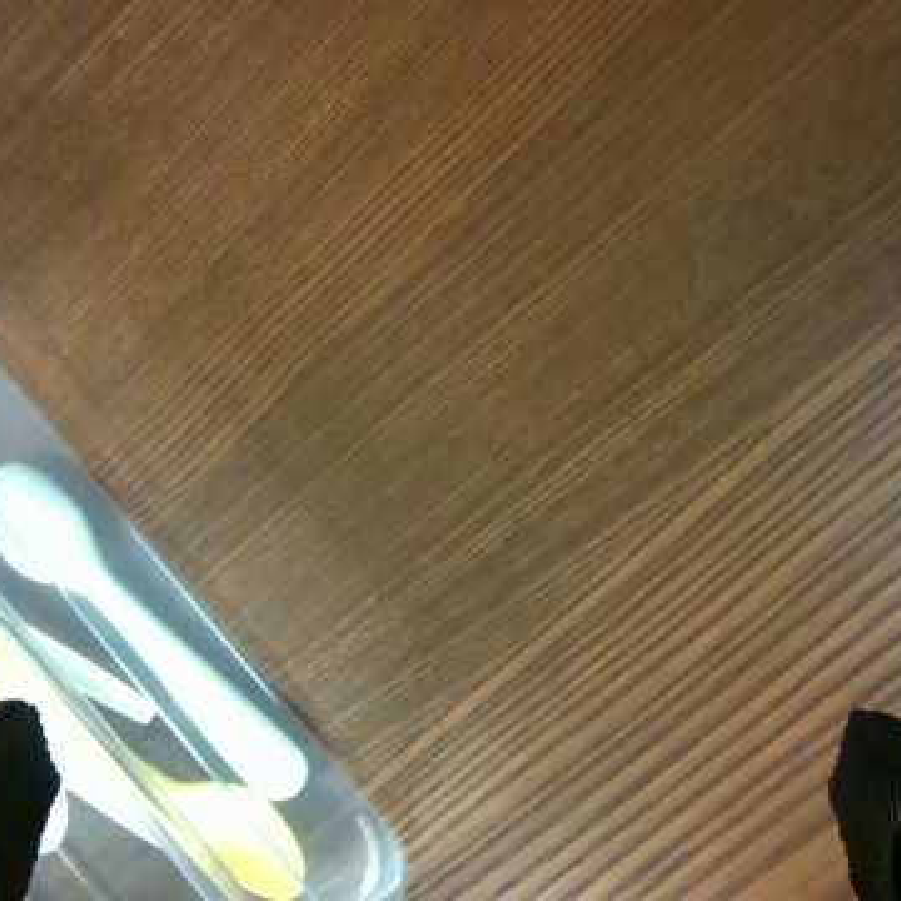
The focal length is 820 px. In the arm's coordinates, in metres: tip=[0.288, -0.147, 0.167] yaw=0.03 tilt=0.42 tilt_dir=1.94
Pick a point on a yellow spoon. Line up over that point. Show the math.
Yellow spoon: at (239, 827)
Spot straight below the gripper: (520, 533)
Error right in the image ≈ -0.094 m
Error up in the image ≈ -0.101 m
Image right, in the arm's axes = (cos(yaw), sin(yaw)) = (cos(0.03), sin(0.03)) = (1.000, 0.030)
Image up, in the arm's axes = (-sin(yaw), cos(yaw)) = (-0.030, 1.000)
Move = error right × image right + error up × image up = -0.094 × (1.000, 0.030) + (-0.101) × (-0.030, 1.000) = (-0.091, -0.104) m
New position = tip + move = (0.288, -0.147) + (-0.091, -0.104) = (0.197, -0.251) m
Length of the move = √((-0.091)² + (-0.104)²) = 0.138 m
Lined up before the move (within 0.02 m)? 0.138 ≥ 0.02, so no
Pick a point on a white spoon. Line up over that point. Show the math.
White spoon: at (38, 521)
Spot straight below the gripper: (520, 533)
Error right in the image ≈ -0.168 m
Error up in the image ≈ 0.001 m
Image right, in the arm's axes = (cos(yaw), sin(yaw)) = (cos(0.03), sin(0.03)) = (1.000, 0.030)
Image up, in the arm's axes = (-sin(yaw), cos(yaw)) = (-0.030, 1.000)
Move = error right × image right + error up × image up = -0.168 × (1.000, 0.030) + 0.001 × (-0.030, 1.000) = (-0.168, -0.004) m
New position = tip + move = (0.288, -0.147) + (-0.168, -0.004) = (0.120, -0.151) m
Length of the move = √((-0.168)² + (-0.004)²) = 0.168 m
Lined up before the move (within 0.02 m)? 0.168 ≥ 0.02, so no
